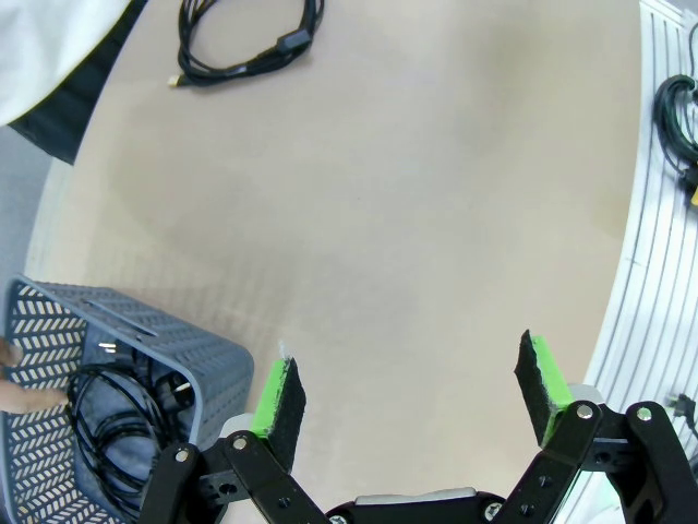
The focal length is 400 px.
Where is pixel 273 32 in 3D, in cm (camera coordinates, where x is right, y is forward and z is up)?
(-8.2, 35.8, 24.7)

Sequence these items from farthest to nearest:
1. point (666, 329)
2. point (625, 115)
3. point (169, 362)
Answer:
point (666, 329) → point (625, 115) → point (169, 362)

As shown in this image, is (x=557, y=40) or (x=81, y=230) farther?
(x=81, y=230)

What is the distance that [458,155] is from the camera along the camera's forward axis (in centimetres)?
33.6

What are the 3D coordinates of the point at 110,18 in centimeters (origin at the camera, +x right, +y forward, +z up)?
(-29.8, 35.2, 31.0)

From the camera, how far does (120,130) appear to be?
375mm

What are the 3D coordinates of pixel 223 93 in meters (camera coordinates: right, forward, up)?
(-0.131, 0.362, 0.179)

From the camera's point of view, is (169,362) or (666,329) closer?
(169,362)

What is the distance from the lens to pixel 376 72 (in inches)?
13.60

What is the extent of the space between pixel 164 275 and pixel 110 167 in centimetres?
14.6

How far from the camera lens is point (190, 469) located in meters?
0.087

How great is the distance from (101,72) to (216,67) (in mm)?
178

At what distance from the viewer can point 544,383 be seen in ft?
0.343

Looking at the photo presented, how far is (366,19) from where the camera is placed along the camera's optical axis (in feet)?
1.141

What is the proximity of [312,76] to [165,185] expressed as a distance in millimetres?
182

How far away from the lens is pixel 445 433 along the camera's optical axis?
0.332 meters

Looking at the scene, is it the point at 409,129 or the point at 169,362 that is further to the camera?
the point at 409,129

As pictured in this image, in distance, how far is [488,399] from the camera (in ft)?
1.078

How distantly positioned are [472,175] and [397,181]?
0.223ft

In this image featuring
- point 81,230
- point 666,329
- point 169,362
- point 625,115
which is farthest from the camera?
point 666,329

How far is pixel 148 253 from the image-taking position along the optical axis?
366 millimetres

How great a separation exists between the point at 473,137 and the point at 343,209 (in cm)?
13.7

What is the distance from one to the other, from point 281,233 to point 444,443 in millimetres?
242
